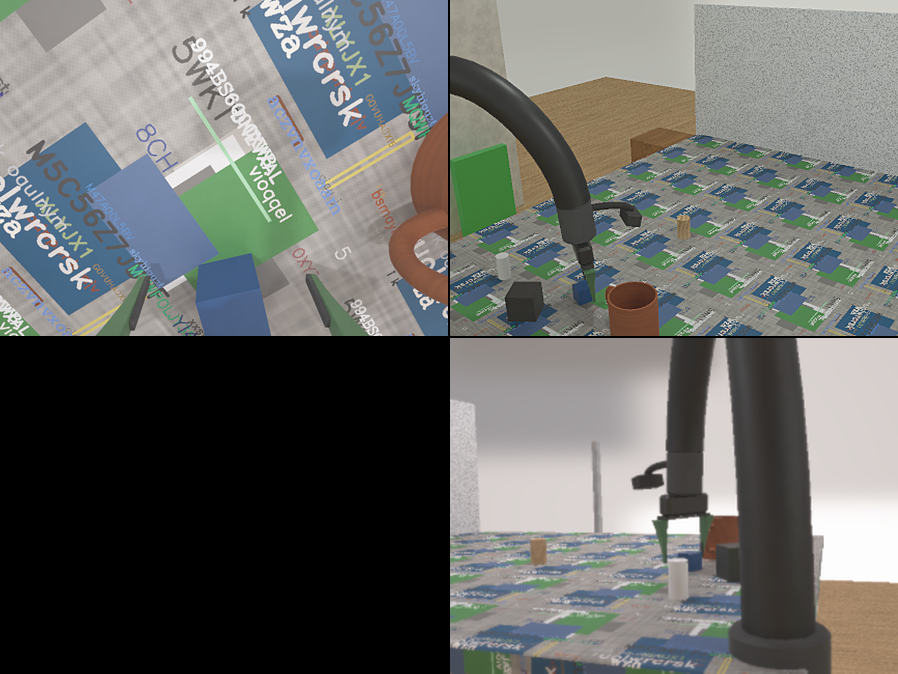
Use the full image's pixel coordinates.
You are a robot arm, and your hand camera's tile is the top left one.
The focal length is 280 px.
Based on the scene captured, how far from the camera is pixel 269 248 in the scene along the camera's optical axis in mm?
159

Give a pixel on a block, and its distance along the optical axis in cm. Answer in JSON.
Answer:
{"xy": [231, 298], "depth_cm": 13.0}

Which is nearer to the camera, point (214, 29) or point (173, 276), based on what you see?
point (214, 29)

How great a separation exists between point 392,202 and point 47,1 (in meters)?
0.20

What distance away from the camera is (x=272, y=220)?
0.15 metres

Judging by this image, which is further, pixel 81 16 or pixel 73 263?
pixel 73 263

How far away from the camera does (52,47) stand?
0.13 meters

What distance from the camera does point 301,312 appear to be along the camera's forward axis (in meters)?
0.17

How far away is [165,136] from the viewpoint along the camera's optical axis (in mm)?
142

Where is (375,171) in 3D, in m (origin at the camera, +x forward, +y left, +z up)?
(0.150, -0.081, -0.002)

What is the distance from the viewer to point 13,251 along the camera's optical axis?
0.15m

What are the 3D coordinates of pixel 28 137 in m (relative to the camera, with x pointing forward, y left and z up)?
(0.139, 0.097, 0.015)

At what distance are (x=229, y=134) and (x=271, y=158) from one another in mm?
25

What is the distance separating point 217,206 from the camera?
0.497ft

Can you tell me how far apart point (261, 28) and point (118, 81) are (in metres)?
0.07

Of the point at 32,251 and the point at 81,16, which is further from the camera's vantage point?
the point at 32,251

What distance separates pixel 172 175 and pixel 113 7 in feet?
0.27

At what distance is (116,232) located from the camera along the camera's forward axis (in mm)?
153
